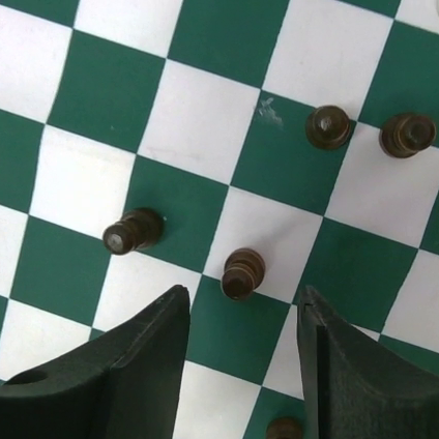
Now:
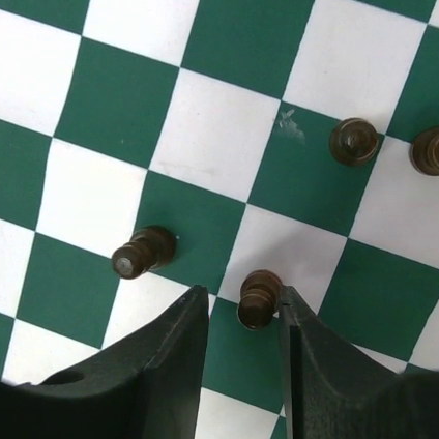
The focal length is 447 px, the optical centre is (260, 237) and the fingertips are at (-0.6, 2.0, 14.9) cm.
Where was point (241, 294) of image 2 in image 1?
[225, 269]
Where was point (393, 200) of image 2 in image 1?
[365, 181]
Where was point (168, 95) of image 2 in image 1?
[155, 85]
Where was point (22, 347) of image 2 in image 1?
[15, 326]
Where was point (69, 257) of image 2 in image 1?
[62, 238]
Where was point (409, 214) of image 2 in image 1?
[379, 194]
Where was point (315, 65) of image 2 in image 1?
[292, 57]
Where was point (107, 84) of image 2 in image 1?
[97, 74]
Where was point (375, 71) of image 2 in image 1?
[347, 63]
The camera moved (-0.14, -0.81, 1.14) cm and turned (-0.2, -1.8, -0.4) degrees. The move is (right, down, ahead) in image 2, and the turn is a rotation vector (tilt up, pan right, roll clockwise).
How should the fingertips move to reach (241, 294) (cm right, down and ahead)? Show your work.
Match in image 1: (225, 269)
Lens distortion: small
Corrected for the turn = (225, 269) rotated by (0.2, 1.8, 0.4) degrees = (239, 267)
Disparity in y = 267 - 294 = -27 px
Pixels from centre = 267 - 237 = 30 px
Depth = (focal length * move down - pixels from centre * move ahead) / disparity = (447 * (-0.81) - 30 * 1.14) / (-27) = (-362.07 - 34.2) / (-27) = -396.27 / (-27) = 14.7 cm
Right of the camera = (x - centre x) * depth / focal length = (241 - 260) * 14.7 / 447 = -0.6 cm
Down from the camera = (y - centre y) * depth / focal length = (294 - 237) * 14.7 / 447 = 1.9 cm
Offset = (right, down, depth) - fingertips = (-0.6, 1.9, 14.7) - (-0.6, 2.0, 14.9) = (0.0, -0.1, -0.2) cm
Between the fingers? yes
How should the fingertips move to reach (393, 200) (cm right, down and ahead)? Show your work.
Match in image 1: (365, 181)
Lens distortion: small
Corrected for the turn = (365, 181) rotated by (0.2, 1.8, 0.4) degrees = (380, 180)
Disparity in y = 180 - 200 = -20 px
Pixels from centre = 180 - 237 = -57 px
Depth = (focal length * move down - pixels from centre * move ahead) / disparity = (447 * (-0.81) - (-57) * 1.14) / (-20) = (-362.07 - (-64.98)) / (-20) = -297.09 / (-20) = 14.9 cm
Right of the camera = (x - centre x) * depth / focal length = (393 - 260) * 14.9 / 447 = 4.4 cm
Down from the camera = (y - centre y) * depth / focal length = (200 - 237) * 14.9 / 447 = -1.2 cm
Offset = (right, down, depth) - fingertips = (4.4, -1.2, 14.9) - (-0.6, 2.0, 14.9) = (5.0, -3.2, 0.0) cm
Between the fingers? no
